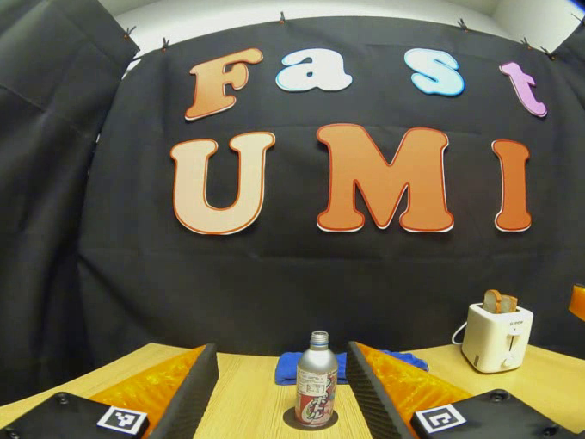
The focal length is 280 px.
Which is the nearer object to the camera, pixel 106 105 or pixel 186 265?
pixel 186 265

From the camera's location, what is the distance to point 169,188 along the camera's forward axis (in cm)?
70.3

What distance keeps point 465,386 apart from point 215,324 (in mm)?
620

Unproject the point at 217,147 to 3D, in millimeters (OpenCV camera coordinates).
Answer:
(-205, -228, 718)

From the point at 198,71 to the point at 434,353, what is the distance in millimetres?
1272

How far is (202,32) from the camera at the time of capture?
0.93 m

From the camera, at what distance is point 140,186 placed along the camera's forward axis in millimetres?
709

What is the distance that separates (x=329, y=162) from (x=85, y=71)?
90.4cm

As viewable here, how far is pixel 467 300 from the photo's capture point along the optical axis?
61.2cm

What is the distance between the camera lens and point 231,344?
2.073 ft

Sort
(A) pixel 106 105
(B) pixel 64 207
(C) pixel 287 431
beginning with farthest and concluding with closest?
(A) pixel 106 105 > (B) pixel 64 207 > (C) pixel 287 431

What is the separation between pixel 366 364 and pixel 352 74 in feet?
2.81

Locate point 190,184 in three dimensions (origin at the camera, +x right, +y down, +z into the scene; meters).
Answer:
(-0.272, -0.109, 0.698)

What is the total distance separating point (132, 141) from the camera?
74.0cm

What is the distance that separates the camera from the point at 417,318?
62.1 cm

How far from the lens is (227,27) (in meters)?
0.91

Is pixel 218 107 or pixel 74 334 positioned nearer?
pixel 74 334
